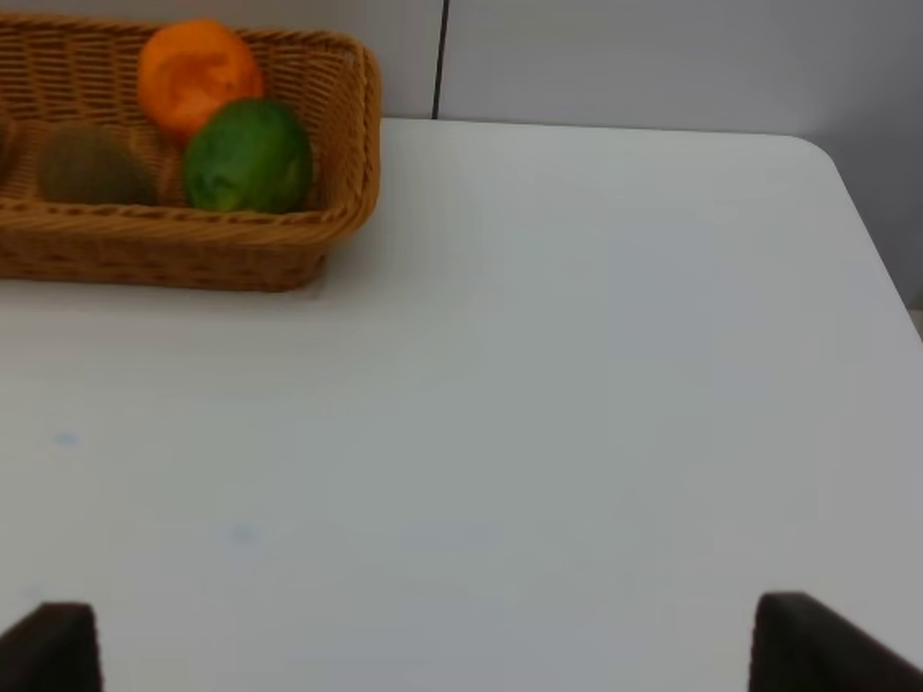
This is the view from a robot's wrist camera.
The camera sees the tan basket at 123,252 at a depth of 0.51 metres.
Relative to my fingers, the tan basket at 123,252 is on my left.
